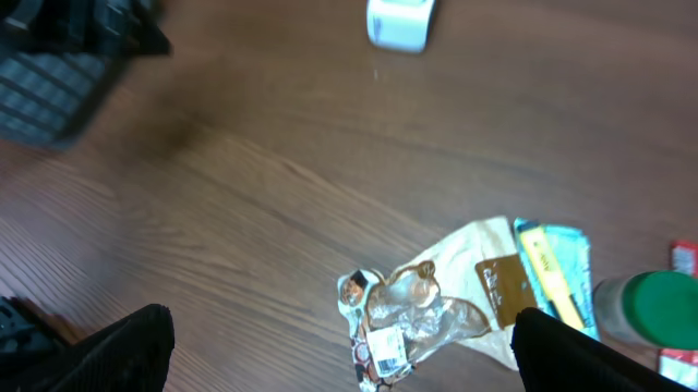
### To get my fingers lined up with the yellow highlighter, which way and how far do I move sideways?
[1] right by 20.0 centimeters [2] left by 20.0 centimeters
[1] right by 20.0 centimeters

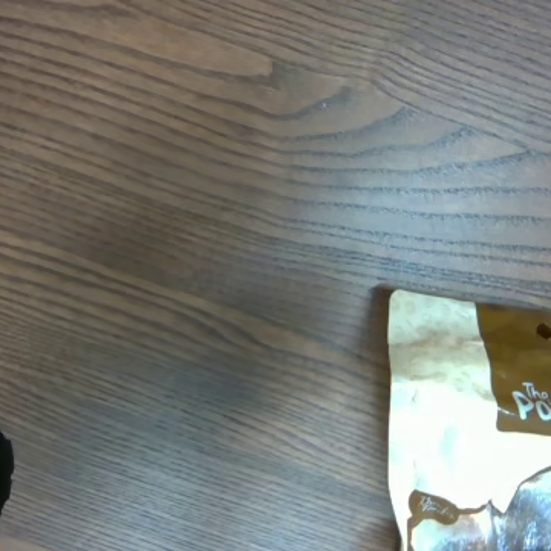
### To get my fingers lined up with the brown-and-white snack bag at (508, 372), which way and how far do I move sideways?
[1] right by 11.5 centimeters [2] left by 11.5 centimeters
[1] right by 11.5 centimeters

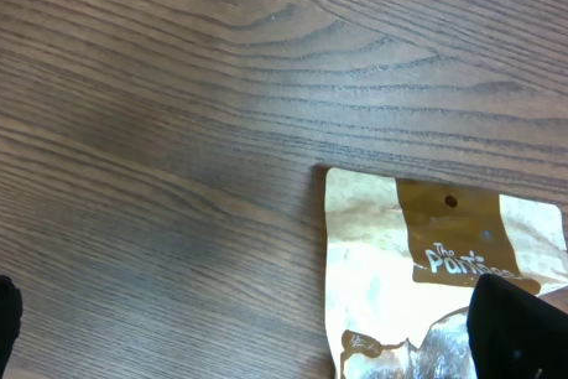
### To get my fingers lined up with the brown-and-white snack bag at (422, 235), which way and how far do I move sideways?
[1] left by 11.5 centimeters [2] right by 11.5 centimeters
[2] right by 11.5 centimeters

